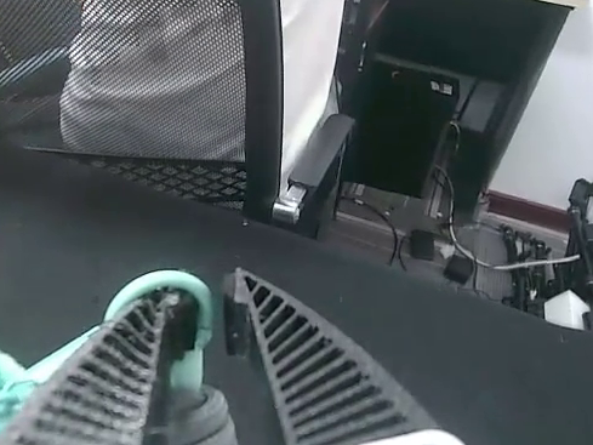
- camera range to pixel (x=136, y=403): 4 inches
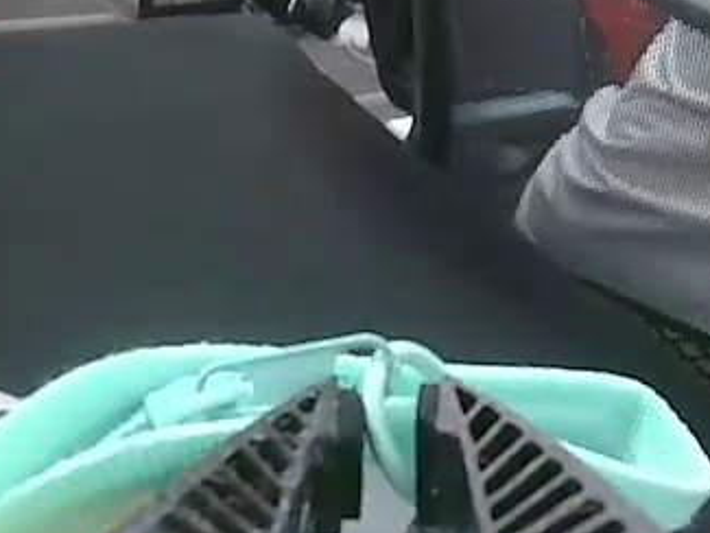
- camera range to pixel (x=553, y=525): 4 inches
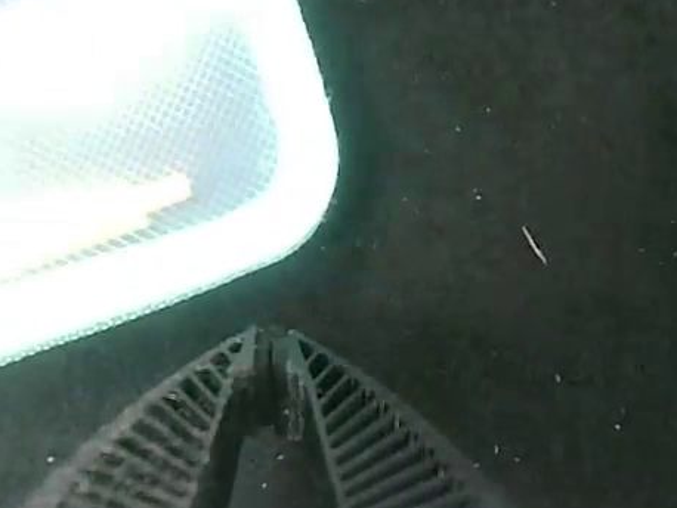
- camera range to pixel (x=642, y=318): 6 inches
